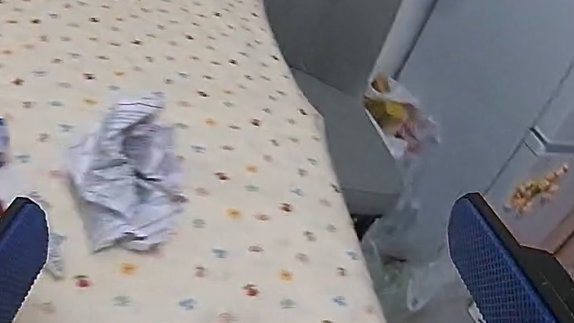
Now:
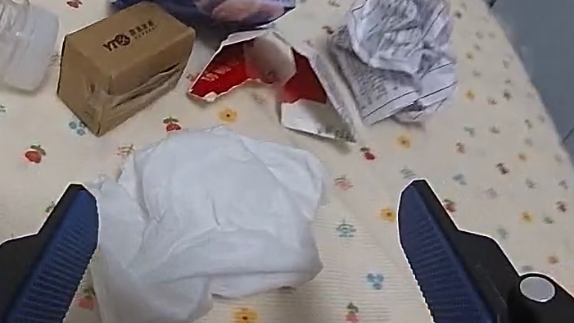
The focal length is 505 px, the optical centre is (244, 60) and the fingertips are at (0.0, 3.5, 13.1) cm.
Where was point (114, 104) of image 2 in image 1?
out of view
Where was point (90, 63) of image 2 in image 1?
out of view
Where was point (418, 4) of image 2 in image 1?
[128, 140]
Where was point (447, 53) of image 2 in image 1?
[164, 184]
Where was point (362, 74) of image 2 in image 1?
[87, 205]
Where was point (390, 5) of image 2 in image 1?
[101, 143]
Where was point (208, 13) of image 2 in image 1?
out of view
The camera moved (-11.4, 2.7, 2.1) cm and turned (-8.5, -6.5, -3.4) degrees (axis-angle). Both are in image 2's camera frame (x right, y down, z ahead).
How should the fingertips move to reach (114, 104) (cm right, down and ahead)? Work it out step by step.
Match in image 1: out of view, so can't triangulate
Estimated depth ≈ 17.3 cm
Right of the camera ≈ -4.6 cm
Down from the camera ≈ 1.6 cm
Offset = (right, down, depth) - fingertips = (-4.6, 1.6, 17.3) - (0.0, 3.5, 13.1) = (-4.6, -1.9, 4.2) cm
If I closed now, would that point be between the fingertips? no
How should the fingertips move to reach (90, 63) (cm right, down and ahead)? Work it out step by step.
Match in image 1: out of view, so can't triangulate
Estimated depth ≈ 16.4 cm
Right of the camera ≈ -5.2 cm
Down from the camera ≈ 0.1 cm
Offset = (right, down, depth) - fingertips = (-5.2, 0.1, 16.4) - (0.0, 3.5, 13.1) = (-5.2, -3.4, 3.3) cm
If I closed now, would that point be between the fingertips? no
